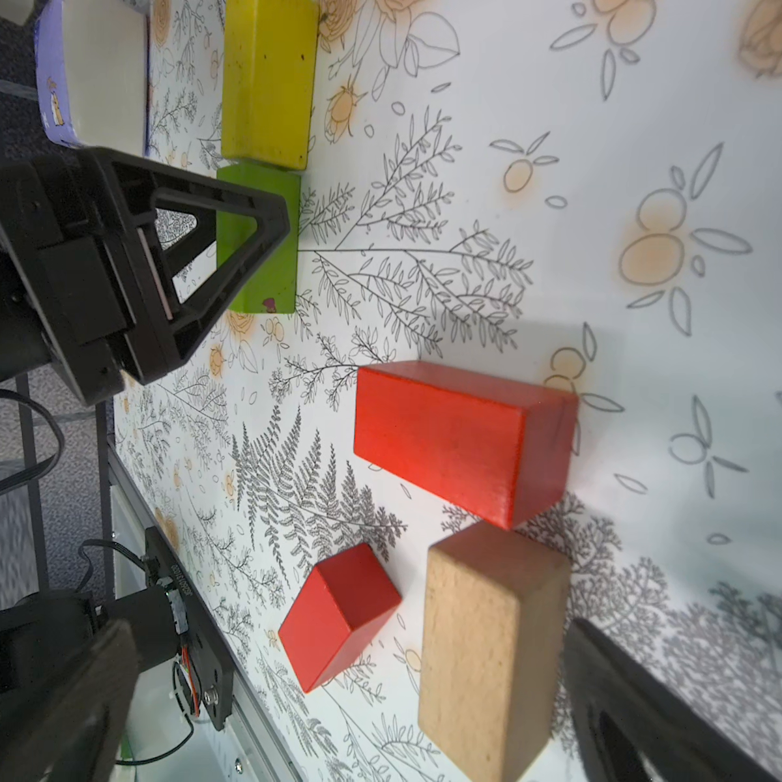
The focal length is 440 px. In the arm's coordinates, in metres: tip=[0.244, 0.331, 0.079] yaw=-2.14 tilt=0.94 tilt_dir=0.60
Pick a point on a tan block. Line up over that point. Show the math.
Tan block: at (498, 579)
Spot straight below the gripper: (459, 579)
Error right in the picture ≈ 0.010 m
Error up in the picture ≈ 0.003 m
Picture right, in the arm's axes = (cos(yaw), sin(yaw)) = (cos(-2.14), sin(-2.14)) = (-0.539, -0.842)
Picture up, in the arm's axes = (-sin(yaw), cos(yaw)) = (0.842, -0.539)
Move = error right × picture right + error up × picture up = 0.010 × (-0.539, -0.842) + 0.003 × (0.842, -0.539) = (-0.003, -0.010) m
Goal = tip + move = (0.244, 0.331) + (-0.003, -0.010) = (0.241, 0.321) m
Length of the move = √((-0.003)² + (-0.010)²) = 0.010 m
Lined up before the move (within 0.02 m)? 0.010 < 0.02, so yes
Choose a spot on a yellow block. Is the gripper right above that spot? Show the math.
Yellow block: at (272, 28)
Spot straight below the gripper: (459, 579)
Error right in the picture ≈ -0.102 m
Error up in the picture ≈ 0.174 m
Picture right, in the arm's axes = (cos(yaw), sin(yaw)) = (cos(-2.14), sin(-2.14)) = (-0.539, -0.842)
Picture up, in the arm's axes = (-sin(yaw), cos(yaw)) = (0.842, -0.539)
Move = error right × picture right + error up × picture up = -0.102 × (-0.539, -0.842) + 0.174 × (0.842, -0.539) = (0.201, -0.008) m
Goal = tip + move = (0.244, 0.331) + (0.201, -0.008) = (0.445, 0.323) m
Length of the move = √(0.201² + (-0.008)²) = 0.201 m
Lined up (within 0.02 m)? 0.201 ≥ 0.02, so no
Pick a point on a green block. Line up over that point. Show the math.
Green block: at (268, 294)
Spot straight below the gripper: (459, 579)
Error right in the picture ≈ -0.123 m
Error up in the picture ≈ 0.078 m
Picture right, in the arm's axes = (cos(yaw), sin(yaw)) = (cos(-2.14), sin(-2.14)) = (-0.539, -0.842)
Picture up, in the arm's axes = (-sin(yaw), cos(yaw)) = (0.842, -0.539)
Move = error right × picture right + error up × picture up = -0.123 × (-0.539, -0.842) + 0.078 × (0.842, -0.539) = (0.132, 0.062) m
Goal = tip + move = (0.244, 0.331) + (0.132, 0.062) = (0.376, 0.393) m
Length of the move = √(0.132² + 0.062²) = 0.146 m
Lined up before the move (within 0.02 m)? 0.146 ≥ 0.02, so no
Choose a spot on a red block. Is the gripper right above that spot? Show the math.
Red block: at (468, 433)
Spot straight below the gripper: (459, 579)
Error right in the picture ≈ 0.001 m
Error up in the picture ≈ 0.037 m
Picture right, in the arm's axes = (cos(yaw), sin(yaw)) = (cos(-2.14), sin(-2.14)) = (-0.539, -0.842)
Picture up, in the arm's axes = (-sin(yaw), cos(yaw)) = (0.842, -0.539)
Move = error right × picture right + error up × picture up = 0.001 × (-0.539, -0.842) + 0.037 × (0.842, -0.539) = (0.031, -0.021) m
Goal = tip + move = (0.244, 0.331) + (0.031, -0.021) = (0.275, 0.310) m
Length of the move = √(0.031² + (-0.021)²) = 0.037 m
Lined up (within 0.02 m)? 0.037 ≥ 0.02, so no
